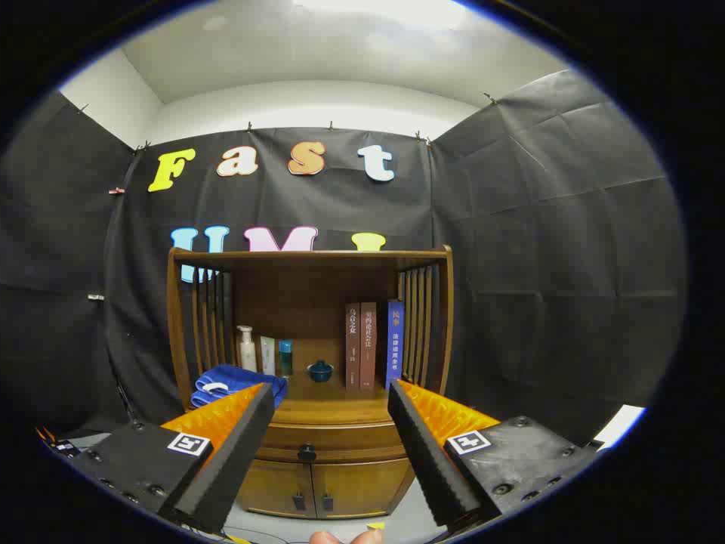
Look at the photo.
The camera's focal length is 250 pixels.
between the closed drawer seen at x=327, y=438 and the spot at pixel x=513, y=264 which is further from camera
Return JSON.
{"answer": "spot at pixel x=513, y=264"}
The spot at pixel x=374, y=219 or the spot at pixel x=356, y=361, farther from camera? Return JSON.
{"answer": "spot at pixel x=374, y=219"}
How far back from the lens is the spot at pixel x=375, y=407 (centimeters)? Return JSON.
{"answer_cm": 47.9}
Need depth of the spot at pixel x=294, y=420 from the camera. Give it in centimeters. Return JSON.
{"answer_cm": 40.2}
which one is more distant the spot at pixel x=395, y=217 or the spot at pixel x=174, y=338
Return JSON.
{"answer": "spot at pixel x=395, y=217"}
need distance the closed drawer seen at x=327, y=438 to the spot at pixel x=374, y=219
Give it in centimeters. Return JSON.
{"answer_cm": 103.5}
